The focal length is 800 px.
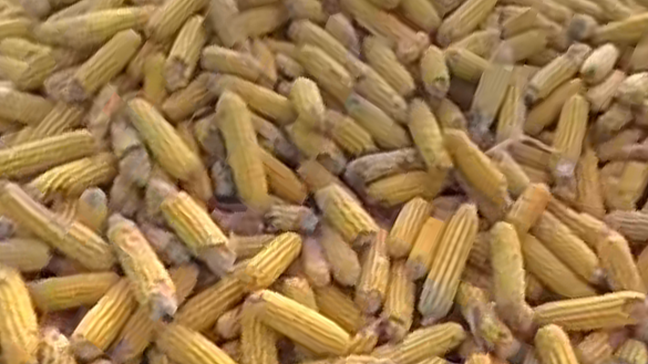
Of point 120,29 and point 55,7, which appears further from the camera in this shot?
point 55,7

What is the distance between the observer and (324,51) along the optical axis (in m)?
1.36

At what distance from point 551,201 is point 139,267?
686 mm

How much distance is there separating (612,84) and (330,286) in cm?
69.1

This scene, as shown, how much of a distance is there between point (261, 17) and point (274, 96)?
0.14 meters

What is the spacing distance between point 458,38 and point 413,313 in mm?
501

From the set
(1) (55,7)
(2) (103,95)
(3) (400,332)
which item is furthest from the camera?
(1) (55,7)

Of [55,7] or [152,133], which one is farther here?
[55,7]

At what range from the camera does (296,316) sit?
1181mm

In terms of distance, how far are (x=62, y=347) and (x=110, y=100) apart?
43.7 cm

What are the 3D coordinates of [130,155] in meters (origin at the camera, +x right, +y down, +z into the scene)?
(-0.306, -0.042, 1.284)

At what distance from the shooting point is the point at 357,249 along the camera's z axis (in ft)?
4.19

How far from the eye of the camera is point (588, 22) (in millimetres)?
1469

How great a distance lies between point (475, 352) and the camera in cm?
122.5

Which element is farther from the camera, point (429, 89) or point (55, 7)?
point (55, 7)

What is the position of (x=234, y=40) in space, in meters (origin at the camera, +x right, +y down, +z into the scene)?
(-0.156, -0.246, 1.410)

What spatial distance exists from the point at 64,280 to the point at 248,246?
0.28 m

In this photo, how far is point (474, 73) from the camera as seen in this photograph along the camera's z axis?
1.45 metres

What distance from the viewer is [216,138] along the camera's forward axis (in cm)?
134.6

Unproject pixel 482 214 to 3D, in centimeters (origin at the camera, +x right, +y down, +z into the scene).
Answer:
(28.1, 5.7, 141.0)

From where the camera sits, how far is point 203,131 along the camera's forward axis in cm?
135.2

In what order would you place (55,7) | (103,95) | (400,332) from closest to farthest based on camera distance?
(400,332) < (103,95) < (55,7)

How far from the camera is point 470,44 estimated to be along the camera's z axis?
4.702ft
